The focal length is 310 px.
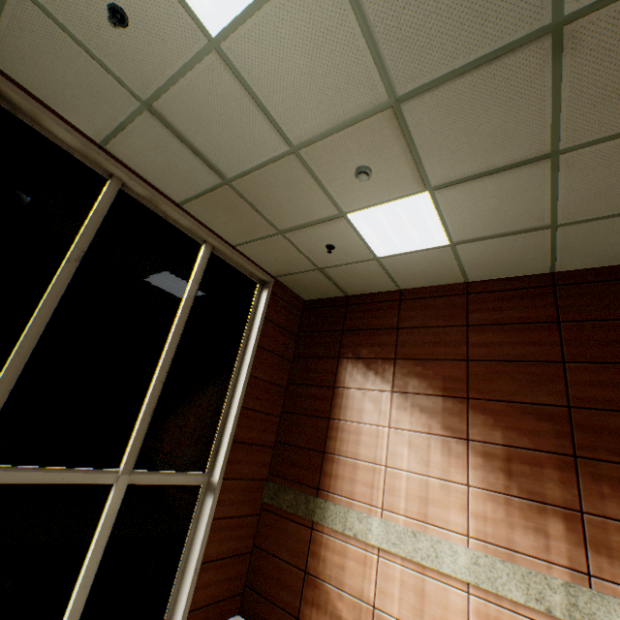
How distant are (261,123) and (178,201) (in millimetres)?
1825

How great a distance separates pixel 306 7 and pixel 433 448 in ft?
14.7

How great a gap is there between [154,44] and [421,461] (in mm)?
5021

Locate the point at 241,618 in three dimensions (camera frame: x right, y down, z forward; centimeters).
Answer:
(-97, 439, 441)

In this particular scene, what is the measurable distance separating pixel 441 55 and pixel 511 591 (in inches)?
186

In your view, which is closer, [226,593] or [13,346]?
[13,346]

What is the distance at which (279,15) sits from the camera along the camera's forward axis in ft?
6.75

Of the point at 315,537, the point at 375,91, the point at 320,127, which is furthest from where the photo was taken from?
the point at 315,537

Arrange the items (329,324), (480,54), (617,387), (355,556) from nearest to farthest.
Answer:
(480,54)
(617,387)
(355,556)
(329,324)

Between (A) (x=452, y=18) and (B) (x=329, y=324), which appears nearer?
(A) (x=452, y=18)

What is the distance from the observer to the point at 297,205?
3742 millimetres

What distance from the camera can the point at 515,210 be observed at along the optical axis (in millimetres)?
3191

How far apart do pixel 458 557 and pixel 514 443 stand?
4.54ft

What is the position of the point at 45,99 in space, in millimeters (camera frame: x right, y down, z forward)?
(-2572, -2046, 3010)

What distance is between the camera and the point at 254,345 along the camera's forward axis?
508cm

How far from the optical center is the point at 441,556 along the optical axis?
11.3 ft

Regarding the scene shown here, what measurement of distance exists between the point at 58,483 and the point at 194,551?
78.8 inches

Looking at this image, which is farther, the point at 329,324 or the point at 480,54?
the point at 329,324

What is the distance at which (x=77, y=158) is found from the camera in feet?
11.2

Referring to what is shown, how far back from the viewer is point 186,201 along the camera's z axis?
13.4 ft

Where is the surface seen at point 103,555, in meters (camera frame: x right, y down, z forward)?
(-2.23, 2.64, 3.34)

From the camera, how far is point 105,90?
2.80 metres

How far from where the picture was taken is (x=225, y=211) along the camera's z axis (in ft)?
13.5
